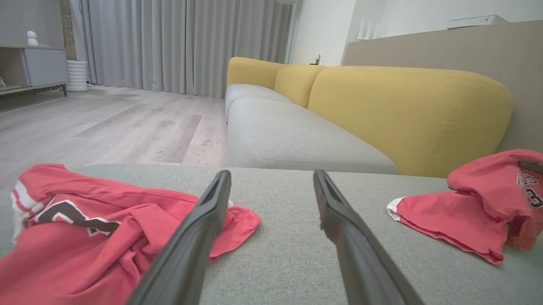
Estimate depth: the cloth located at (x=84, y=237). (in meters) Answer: about 0.178 meters
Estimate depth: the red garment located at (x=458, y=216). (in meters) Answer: about 0.317 meters
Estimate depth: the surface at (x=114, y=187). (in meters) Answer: about 0.213 meters
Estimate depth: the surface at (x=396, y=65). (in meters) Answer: about 1.222 meters
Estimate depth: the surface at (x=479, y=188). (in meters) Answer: about 0.309 meters
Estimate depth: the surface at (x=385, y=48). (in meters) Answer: about 1.309 meters
